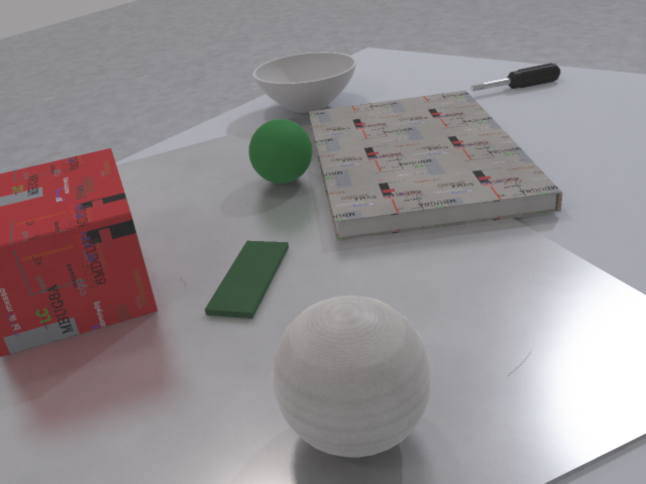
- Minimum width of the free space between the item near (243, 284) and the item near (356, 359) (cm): 6
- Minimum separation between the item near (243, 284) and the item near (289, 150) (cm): 7
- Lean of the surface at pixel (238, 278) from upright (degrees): 90
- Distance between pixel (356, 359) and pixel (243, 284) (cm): 14
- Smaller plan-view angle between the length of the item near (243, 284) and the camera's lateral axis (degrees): 77
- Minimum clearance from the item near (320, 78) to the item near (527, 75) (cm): 10
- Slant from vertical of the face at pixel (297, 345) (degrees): 51
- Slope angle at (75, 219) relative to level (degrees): 0
